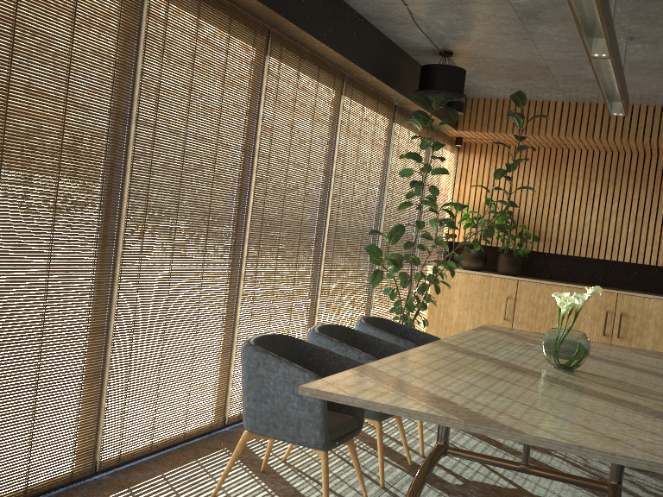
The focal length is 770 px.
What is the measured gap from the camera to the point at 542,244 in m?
10.5

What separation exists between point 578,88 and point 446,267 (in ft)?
8.11

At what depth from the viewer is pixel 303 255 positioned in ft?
22.1

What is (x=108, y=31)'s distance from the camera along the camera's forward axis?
4.17 meters

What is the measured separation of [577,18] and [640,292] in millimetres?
6834

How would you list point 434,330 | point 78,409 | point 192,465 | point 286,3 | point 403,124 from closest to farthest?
point 78,409, point 192,465, point 286,3, point 403,124, point 434,330

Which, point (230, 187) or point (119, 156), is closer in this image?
point (119, 156)

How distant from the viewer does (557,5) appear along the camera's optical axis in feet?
19.0

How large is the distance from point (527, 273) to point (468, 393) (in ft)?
24.5

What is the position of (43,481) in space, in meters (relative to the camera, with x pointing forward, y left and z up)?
(4.11, 1.56, -1.26)

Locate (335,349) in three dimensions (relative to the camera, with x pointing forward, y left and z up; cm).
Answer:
(510, -3, -68)

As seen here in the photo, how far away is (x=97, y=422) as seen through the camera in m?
4.46

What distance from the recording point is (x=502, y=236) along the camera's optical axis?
10.5 m

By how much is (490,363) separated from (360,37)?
10.9ft

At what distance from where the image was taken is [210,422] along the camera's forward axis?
5.63m

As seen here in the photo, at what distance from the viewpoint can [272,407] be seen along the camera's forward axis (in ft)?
14.1

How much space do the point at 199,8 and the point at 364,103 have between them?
2.95m

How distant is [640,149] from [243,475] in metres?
7.08

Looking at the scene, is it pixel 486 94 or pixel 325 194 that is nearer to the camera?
pixel 325 194

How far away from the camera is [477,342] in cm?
563

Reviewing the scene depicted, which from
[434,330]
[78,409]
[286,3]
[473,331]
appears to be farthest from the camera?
[434,330]

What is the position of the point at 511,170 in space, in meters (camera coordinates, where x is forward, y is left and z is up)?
(8.08, -1.89, 0.82)
